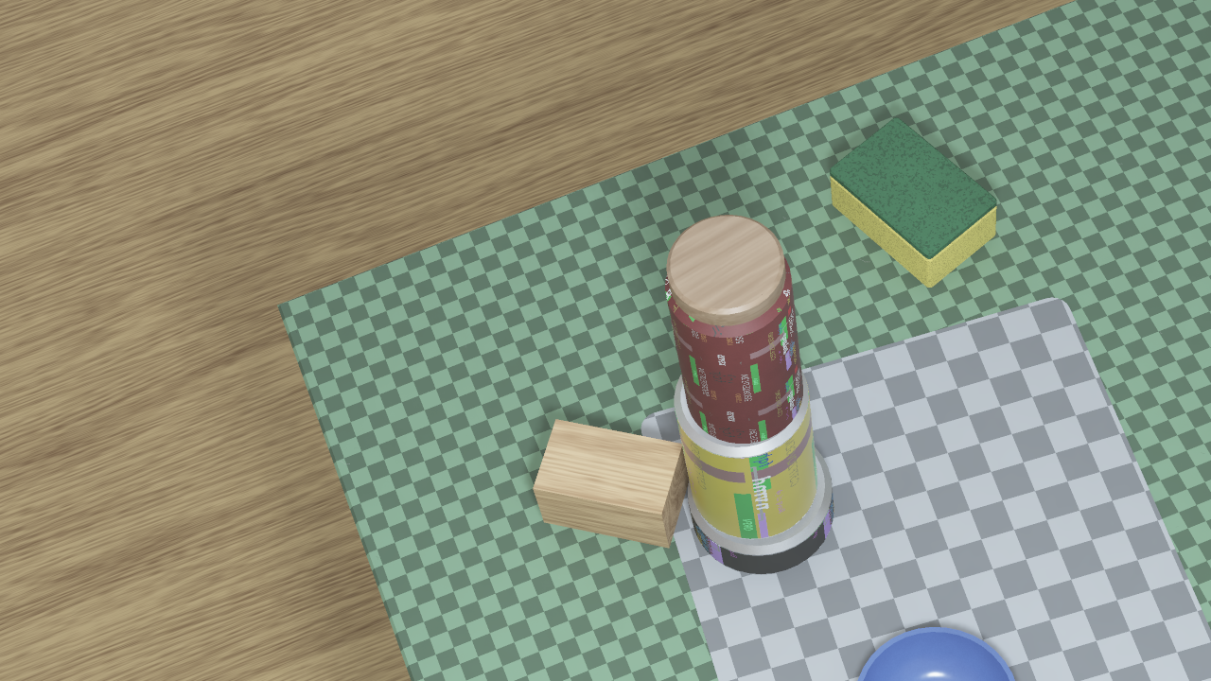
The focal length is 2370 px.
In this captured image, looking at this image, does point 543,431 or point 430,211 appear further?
point 430,211

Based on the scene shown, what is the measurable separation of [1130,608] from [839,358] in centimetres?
23.7

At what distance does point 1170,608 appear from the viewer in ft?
4.445

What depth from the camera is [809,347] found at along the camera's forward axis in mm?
1473

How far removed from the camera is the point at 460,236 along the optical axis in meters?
1.548

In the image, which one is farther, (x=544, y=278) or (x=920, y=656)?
(x=544, y=278)

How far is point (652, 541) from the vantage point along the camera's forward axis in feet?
4.632

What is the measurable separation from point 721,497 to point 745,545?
55 millimetres

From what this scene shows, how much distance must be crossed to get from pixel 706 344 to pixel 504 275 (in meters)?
0.363

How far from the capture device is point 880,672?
1338 millimetres

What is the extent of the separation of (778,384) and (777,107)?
3.712ft

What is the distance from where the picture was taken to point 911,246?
146.3 centimetres

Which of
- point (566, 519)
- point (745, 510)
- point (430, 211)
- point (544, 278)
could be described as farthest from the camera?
point (430, 211)

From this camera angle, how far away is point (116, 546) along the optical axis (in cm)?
217.2

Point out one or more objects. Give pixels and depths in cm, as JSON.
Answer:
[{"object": "block", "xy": [612, 483], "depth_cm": 138.9}]

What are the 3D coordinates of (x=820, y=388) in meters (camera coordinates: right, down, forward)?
(0.132, 0.029, 1.456)

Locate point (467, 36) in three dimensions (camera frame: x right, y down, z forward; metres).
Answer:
(-0.141, -0.311, 2.425)

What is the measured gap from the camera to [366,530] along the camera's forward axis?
1447 millimetres
